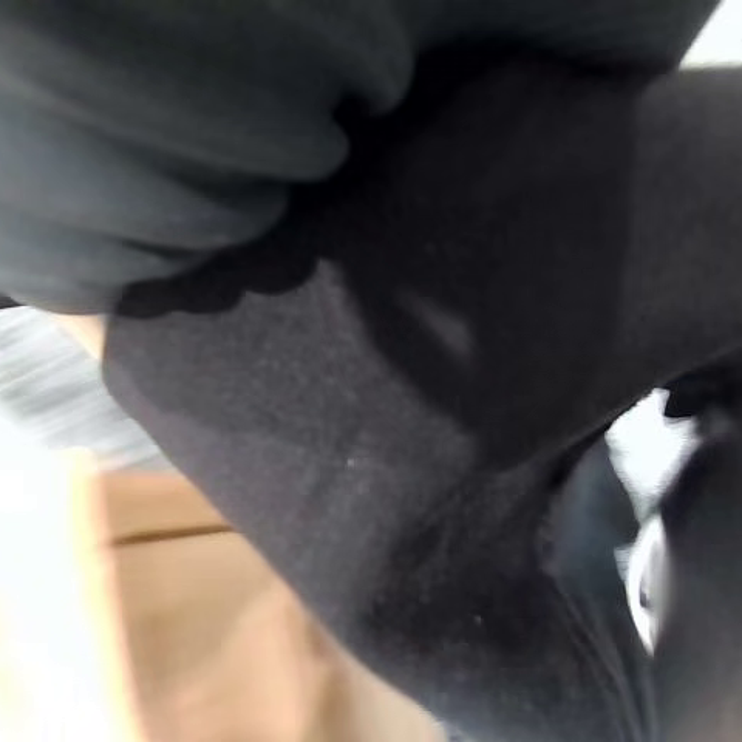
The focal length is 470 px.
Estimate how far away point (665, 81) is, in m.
0.072
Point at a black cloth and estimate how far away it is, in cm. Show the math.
Position in the image: (551, 240)
Opposite edges: (328, 625), (646, 76)
Size in the image = √((646 − 328)² + (625 − 76)²) = 634 px
Actual size ≈ 9.9 cm
Depth = focal length × actual size ÷ size in the image = 470 × 9.9 ÷ 634 = 7.3 cm
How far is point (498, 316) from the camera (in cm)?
6.9
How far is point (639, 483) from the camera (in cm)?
22.4
